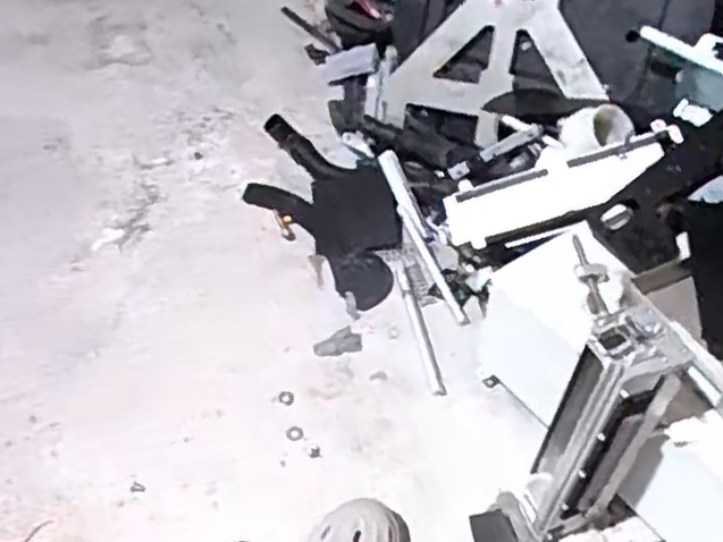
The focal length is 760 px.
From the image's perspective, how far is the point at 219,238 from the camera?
1.283 m

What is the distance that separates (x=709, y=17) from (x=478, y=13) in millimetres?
378

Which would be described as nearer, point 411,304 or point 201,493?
point 201,493

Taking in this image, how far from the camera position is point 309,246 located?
1322 millimetres

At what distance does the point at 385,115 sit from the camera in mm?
1510

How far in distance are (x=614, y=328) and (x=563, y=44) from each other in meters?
0.744

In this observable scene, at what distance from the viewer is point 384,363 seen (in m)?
1.146

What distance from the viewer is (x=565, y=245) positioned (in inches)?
39.61

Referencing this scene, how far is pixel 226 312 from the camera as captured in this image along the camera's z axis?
120.5 centimetres

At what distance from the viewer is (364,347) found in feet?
3.828

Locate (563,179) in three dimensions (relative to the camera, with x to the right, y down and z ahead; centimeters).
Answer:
(29.9, -13.5, 113.5)

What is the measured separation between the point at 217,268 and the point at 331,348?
24.3 cm

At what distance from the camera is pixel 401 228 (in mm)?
1337

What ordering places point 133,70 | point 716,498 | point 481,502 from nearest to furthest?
point 716,498
point 481,502
point 133,70

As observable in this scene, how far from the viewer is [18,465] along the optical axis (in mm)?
1029

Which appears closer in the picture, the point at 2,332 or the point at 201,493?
the point at 201,493

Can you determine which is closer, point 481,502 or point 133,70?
point 481,502

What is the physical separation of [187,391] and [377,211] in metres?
0.475

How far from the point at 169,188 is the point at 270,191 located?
0.200 meters

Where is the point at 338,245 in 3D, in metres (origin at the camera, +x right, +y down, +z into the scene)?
(-0.040, -0.044, 1.333)

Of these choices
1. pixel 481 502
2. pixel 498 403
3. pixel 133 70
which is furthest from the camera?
pixel 133 70

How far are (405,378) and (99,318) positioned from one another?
0.497 m

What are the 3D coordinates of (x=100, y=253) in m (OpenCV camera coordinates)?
(-0.445, -0.029, 1.305)
